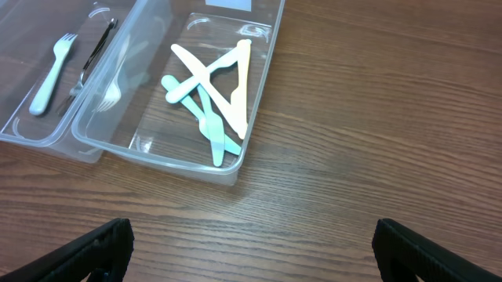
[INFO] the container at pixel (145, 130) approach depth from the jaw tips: 27.3 cm.
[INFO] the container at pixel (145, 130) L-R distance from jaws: Left: 15.4 cm.
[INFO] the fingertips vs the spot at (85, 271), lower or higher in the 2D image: Higher.
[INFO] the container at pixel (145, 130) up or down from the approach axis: Down.
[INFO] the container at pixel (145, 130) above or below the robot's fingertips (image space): Above.
